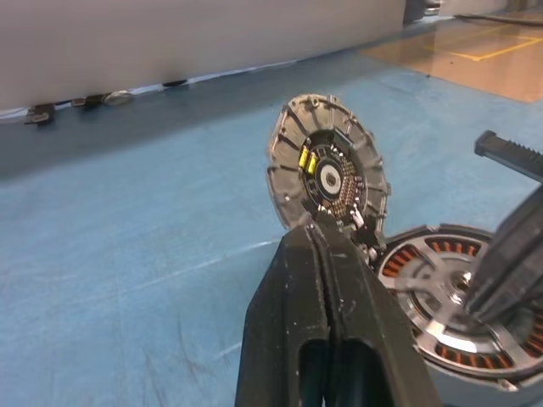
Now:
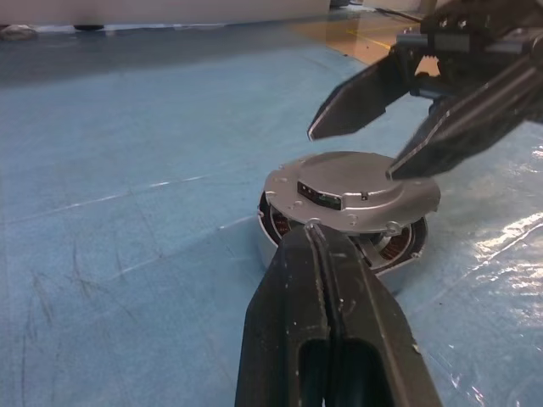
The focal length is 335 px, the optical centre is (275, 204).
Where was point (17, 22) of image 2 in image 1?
[118, 89]
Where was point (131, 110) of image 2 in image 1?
[217, 165]
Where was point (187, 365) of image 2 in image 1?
out of view
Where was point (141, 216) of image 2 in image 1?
[238, 285]
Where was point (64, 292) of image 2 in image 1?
[174, 373]
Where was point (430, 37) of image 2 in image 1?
moved
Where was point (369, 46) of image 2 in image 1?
[453, 61]
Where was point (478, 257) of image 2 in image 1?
out of view
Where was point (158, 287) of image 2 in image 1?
hidden
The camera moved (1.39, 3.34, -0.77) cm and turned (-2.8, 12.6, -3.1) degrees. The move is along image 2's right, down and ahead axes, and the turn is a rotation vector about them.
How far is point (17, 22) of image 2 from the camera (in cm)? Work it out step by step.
Same point in image 1: (118, 89)
Lens distortion: too large to triangulate
Estimated depth ≈ 50.4 cm
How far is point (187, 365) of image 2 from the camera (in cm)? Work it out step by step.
Same point in image 1: out of view, so can't triangulate
Estimated depth ≈ 15.1 cm
